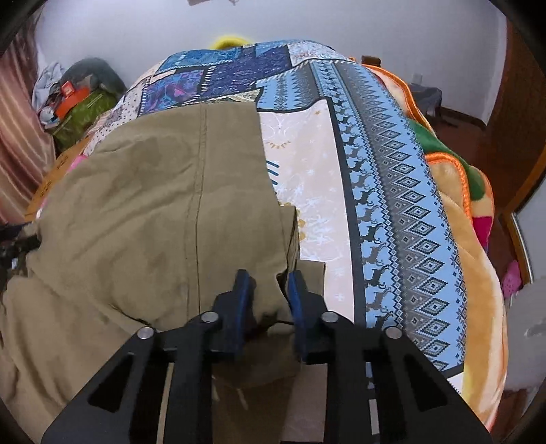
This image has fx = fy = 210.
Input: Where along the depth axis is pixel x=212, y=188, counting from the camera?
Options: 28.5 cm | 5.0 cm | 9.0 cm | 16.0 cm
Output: 16.0 cm
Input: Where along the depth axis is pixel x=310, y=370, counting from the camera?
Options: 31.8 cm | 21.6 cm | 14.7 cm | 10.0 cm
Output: 10.0 cm
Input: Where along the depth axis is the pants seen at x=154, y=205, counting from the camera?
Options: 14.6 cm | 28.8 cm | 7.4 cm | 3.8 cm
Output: 14.6 cm
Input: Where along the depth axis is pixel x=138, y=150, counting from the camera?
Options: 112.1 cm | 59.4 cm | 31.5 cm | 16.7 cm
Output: 16.7 cm
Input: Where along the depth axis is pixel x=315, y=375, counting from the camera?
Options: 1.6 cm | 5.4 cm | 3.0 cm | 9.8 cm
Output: 9.8 cm
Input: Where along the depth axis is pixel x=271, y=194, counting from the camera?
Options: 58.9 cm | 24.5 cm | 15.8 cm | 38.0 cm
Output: 15.8 cm
